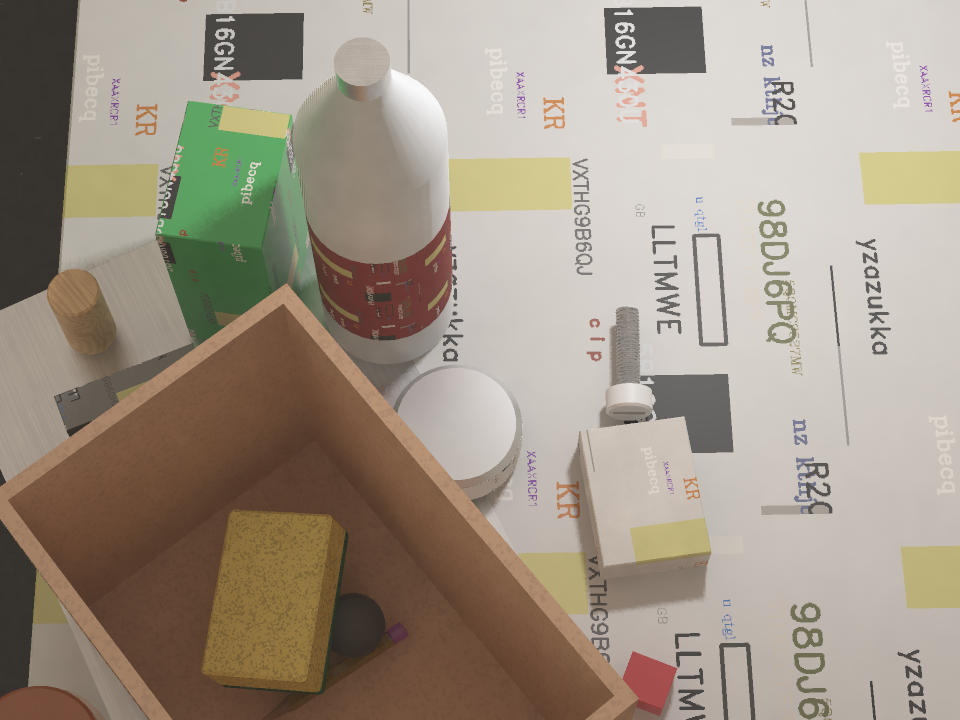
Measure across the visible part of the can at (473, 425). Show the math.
Physical span ≈ 8.5 cm
Opposite edges: (427, 371), (511, 470)
Apparent span = √((511 − 427)² + (470 − 371)²) = 130 px
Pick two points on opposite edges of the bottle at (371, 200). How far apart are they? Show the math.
Physical span ≈ 8.6 cm
Opposite edges: (305, 213), (448, 187)
Apparent span = √((448 − 305)² + (213 − 187)²) = 145 px
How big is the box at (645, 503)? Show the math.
Physical span ≈ 9.6 cm
Opposite edges: (631, 424), (657, 571)
Apparent span = √((657 − 631)² + (571 − 424)²) = 149 px
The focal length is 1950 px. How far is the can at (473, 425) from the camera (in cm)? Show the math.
Depth = focal length × physical span / apparent span = 1950 × 8.5 / 130 = 127.5 cm
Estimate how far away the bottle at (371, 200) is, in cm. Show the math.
Depth = focal length × physical span / apparent span = 1950 × 8.6 / 145 = 115.7 cm
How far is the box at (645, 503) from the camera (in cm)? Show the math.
Depth = focal length × physical span / apparent span = 1950 × 9.6 / 149 = 125.6 cm
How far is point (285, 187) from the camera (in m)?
1.216
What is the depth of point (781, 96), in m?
1.386
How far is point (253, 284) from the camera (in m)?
1.215
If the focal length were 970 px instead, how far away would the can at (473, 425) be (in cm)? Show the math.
Depth = focal length × physical span / apparent span = 970 × 8.5 / 130 = 63.4 cm
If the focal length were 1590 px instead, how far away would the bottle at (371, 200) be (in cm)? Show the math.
Depth = focal length × physical span / apparent span = 1590 × 8.6 / 145 = 94.3 cm
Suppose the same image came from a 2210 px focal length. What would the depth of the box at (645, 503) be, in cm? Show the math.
Depth = focal length × physical span / apparent span = 2210 × 9.6 / 149 = 142.4 cm
